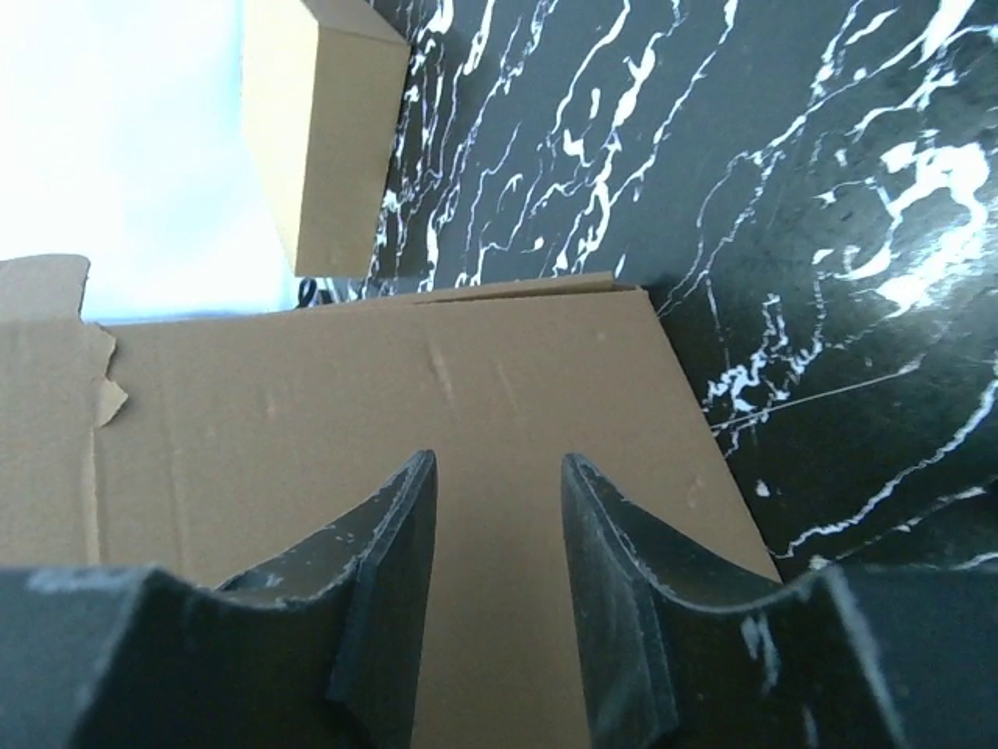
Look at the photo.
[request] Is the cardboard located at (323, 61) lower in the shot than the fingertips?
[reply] No.
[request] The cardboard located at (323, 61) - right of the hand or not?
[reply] No.
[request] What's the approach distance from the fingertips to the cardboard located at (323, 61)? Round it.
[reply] Around 31 cm.
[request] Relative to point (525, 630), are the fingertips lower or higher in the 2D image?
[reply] Higher.
